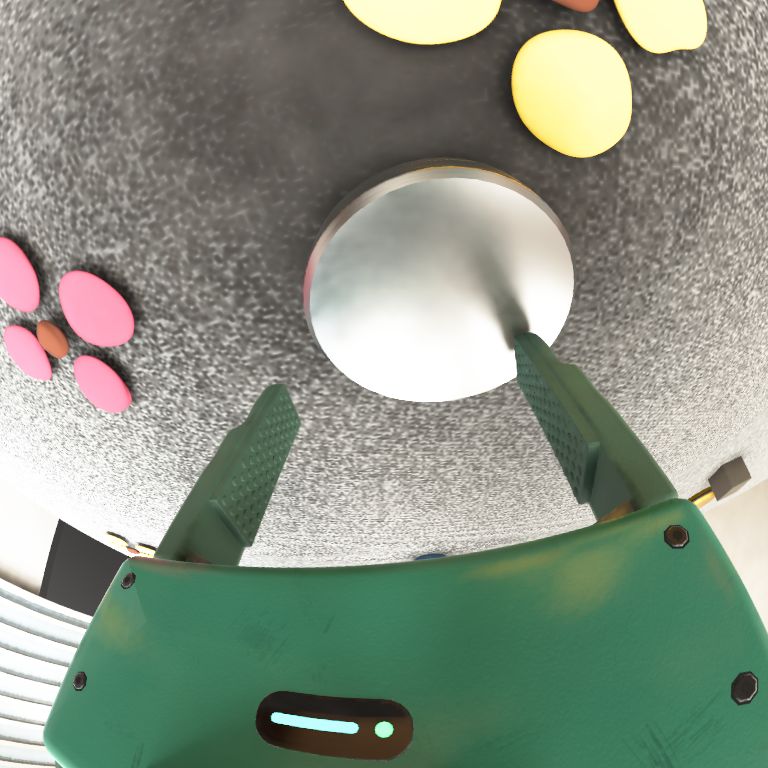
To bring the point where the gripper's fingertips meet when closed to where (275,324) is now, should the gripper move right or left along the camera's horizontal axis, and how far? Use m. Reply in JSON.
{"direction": "left", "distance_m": 0.063}

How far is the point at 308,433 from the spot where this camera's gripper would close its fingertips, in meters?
0.124

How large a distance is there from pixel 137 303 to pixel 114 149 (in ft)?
0.279

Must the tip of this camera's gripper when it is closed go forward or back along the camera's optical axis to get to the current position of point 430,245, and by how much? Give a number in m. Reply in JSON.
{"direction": "back", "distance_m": 0.042}

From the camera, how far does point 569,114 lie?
9.1cm

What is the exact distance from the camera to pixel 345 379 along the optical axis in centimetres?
20.8

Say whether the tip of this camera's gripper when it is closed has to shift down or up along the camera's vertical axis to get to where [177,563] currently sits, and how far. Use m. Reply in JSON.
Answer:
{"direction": "down", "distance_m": 0.036}

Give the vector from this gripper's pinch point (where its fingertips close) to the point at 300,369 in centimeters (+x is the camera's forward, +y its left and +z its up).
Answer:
(5.4, 5.5, 0.7)

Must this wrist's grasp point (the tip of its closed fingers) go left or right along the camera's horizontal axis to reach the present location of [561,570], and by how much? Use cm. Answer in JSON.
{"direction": "right", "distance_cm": 1.6}

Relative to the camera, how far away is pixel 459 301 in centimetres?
12.0

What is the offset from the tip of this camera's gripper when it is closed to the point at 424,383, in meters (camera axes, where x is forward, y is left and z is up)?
(0.005, -0.011, -0.001)

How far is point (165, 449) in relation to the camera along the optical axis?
0.262 m

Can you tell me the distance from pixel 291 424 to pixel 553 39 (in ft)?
0.611

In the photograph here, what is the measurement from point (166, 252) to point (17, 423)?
332 millimetres

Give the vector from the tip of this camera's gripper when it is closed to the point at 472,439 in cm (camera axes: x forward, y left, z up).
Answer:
(11.7, -6.1, -4.4)

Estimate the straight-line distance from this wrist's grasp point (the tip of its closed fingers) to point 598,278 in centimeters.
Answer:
12.2

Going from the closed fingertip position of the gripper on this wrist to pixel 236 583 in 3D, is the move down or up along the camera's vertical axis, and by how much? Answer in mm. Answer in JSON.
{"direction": "down", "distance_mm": 34}

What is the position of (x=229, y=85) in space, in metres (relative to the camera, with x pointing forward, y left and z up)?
(0.088, 0.057, 0.111)

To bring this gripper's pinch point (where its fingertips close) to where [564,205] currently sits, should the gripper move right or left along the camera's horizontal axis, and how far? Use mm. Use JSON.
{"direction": "right", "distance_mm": 75}

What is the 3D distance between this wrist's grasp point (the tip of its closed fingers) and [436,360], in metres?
0.017
